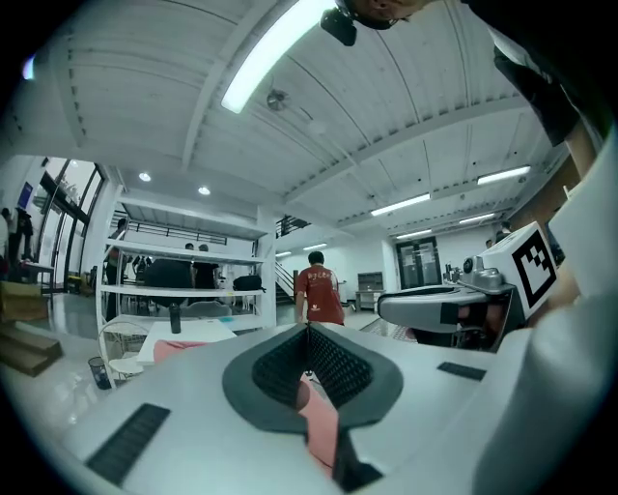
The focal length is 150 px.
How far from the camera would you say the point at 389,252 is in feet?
16.180

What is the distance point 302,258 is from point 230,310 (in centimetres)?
408.5

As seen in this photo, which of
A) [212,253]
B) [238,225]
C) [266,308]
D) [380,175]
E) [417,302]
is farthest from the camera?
[380,175]

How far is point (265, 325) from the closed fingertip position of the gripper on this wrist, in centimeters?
215.1

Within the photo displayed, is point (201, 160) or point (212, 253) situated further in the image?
point (201, 160)

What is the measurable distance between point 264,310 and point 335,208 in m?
2.878

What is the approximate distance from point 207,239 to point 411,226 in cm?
857.8

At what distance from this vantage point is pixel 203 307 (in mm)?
1724

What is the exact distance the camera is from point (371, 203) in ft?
11.027

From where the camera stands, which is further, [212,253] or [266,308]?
[266,308]

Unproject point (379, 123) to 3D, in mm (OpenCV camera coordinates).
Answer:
(890, -1548, 1384)

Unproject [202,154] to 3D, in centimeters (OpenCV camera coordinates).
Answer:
(-157.9, -140.5, 169.4)

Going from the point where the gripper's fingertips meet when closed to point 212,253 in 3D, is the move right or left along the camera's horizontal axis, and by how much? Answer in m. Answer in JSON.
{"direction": "left", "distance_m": 1.063}

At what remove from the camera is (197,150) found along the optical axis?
160.1 centimetres

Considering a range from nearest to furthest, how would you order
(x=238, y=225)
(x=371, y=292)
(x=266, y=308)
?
(x=238, y=225)
(x=266, y=308)
(x=371, y=292)

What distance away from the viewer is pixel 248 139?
162.0 centimetres

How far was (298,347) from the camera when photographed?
0.094 metres

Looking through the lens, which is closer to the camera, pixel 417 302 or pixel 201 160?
pixel 417 302

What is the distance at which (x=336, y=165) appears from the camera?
2148 millimetres

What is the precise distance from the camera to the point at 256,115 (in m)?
1.279

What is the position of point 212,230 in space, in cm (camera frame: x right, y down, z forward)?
(-139.0, -25.0, 192.8)

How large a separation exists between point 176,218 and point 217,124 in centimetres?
124.5

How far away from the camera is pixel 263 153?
6.179 feet

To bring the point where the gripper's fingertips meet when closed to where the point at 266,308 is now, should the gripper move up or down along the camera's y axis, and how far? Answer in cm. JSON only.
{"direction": "down", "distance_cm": 88.2}

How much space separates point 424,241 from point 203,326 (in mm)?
7063

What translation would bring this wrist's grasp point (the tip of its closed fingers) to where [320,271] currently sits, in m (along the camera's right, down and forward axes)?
(0.122, 0.191, 1.378)

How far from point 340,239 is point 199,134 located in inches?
194.60
